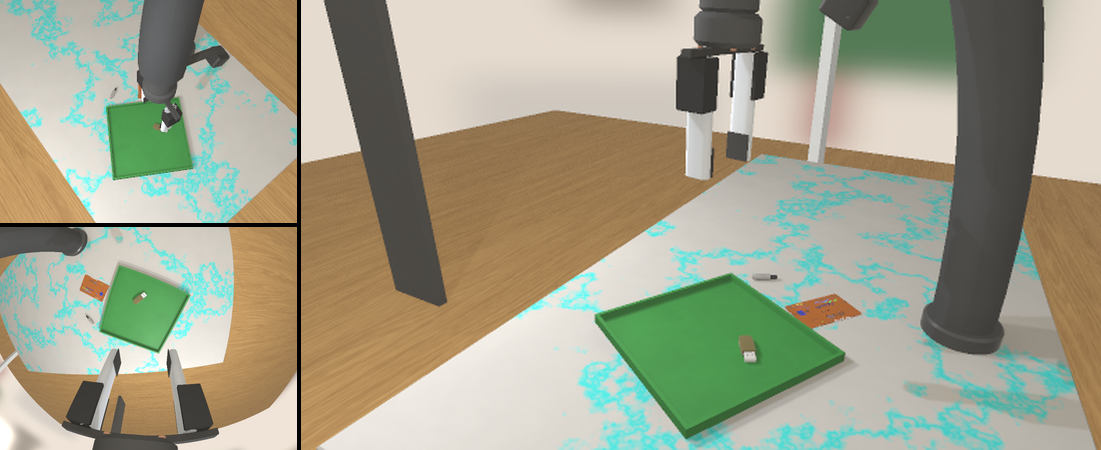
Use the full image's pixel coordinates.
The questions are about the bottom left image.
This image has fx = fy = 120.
true distance the tray at x=145, y=315 to the USB stick at x=139, y=298 - 0.06 meters.
camera depth of the tray at x=145, y=315 - 0.36 meters.
the card at x=93, y=288 depth from viewpoint - 0.32 meters.
measured depth of the USB stick at x=139, y=298 - 0.33 meters.
measured depth of the spot at pixel x=143, y=382 - 1.74 meters.
